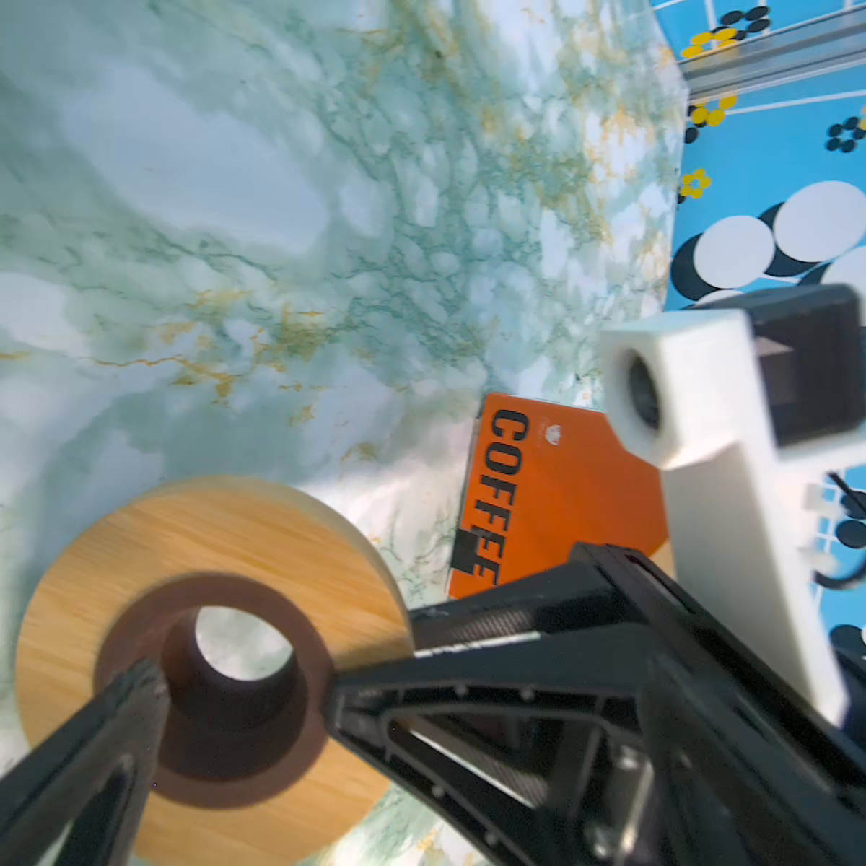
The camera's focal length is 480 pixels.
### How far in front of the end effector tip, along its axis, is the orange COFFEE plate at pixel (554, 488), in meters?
The orange COFFEE plate at pixel (554, 488): 0.141m.

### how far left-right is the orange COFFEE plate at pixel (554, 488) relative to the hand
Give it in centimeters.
From here, 8.2cm to the right.

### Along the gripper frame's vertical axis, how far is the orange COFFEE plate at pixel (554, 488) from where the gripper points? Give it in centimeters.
Shift 6.1cm down.

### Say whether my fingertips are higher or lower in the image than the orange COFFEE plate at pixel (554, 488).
In the image, the fingertips appear lower than the orange COFFEE plate at pixel (554, 488).

